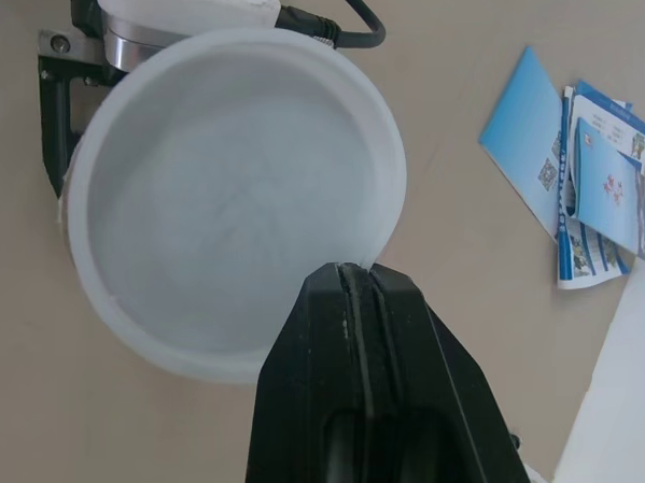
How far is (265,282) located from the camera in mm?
107

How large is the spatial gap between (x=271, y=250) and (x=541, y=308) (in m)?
0.393

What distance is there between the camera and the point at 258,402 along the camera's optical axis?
0.061 metres

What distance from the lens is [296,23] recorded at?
0.141m

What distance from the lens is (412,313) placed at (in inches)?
2.74

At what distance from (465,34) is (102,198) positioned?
319mm

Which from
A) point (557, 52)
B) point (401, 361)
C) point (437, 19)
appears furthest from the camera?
point (557, 52)

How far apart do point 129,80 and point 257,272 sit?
0.052 metres

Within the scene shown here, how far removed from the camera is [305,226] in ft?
0.352

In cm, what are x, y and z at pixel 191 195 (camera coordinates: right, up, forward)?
(-3.1, 1.1, 9.9)

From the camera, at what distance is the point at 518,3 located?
350mm

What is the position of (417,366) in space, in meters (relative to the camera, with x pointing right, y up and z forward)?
(0.014, -0.018, 0.061)

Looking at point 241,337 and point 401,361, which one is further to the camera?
point 241,337

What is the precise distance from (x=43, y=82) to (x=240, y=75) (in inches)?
4.67

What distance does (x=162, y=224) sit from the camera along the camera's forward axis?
0.318 ft

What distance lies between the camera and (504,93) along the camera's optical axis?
1.154 feet

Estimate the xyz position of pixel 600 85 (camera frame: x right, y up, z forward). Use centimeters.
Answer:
(29.2, 16.4, 43.7)

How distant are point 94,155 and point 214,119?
0.028 m

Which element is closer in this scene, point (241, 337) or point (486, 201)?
point (241, 337)

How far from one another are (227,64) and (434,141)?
0.252 metres

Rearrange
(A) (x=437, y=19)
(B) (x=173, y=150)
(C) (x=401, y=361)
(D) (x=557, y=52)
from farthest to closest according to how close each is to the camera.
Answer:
(D) (x=557, y=52) → (A) (x=437, y=19) → (B) (x=173, y=150) → (C) (x=401, y=361)

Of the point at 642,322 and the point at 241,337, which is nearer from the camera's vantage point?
the point at 241,337

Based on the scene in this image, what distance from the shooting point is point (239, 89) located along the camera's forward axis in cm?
9.2
